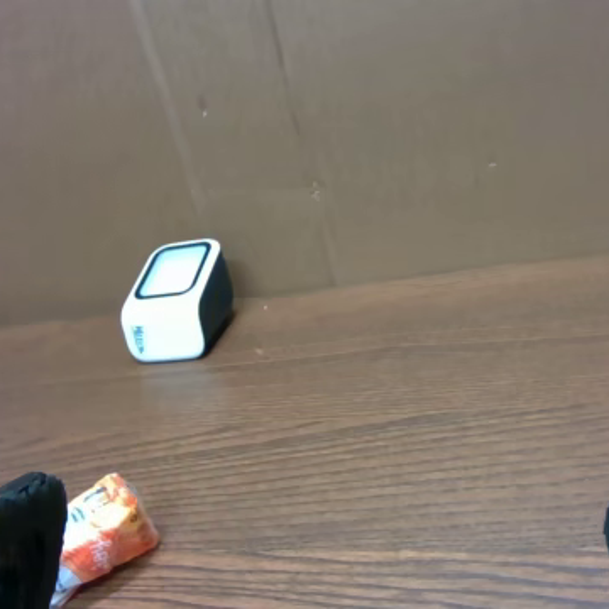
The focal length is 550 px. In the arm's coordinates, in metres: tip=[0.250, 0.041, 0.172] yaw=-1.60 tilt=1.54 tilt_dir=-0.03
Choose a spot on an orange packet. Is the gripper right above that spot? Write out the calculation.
Orange packet: pixel (110, 533)
Spot straight below the gripper: below the picture
Offset right in the picture ≈ -0.171 m
Offset up in the picture ≈ 0.152 m
Picture right, in the arm's axes = (cos(yaw), sin(yaw)) = (cos(-1.60), sin(-1.60)) = (-0.029, -1.000)
Picture up, in the arm's axes = (-sin(yaw), cos(yaw)) = (1.000, -0.029)
Move = offset right × picture right + offset up × picture up = -0.171 × (-0.029, -1.000) + 0.152 × (1.000, -0.029) = (0.157, 0.167) m
Goal = tip + move = (0.250, 0.041) + (0.157, 0.167) = (0.407, 0.208) m
Distance to move = √(0.157² + 0.167²) = 0.229 m
Lined up (within 0.02 m)? 0.229 ≥ 0.02, so no
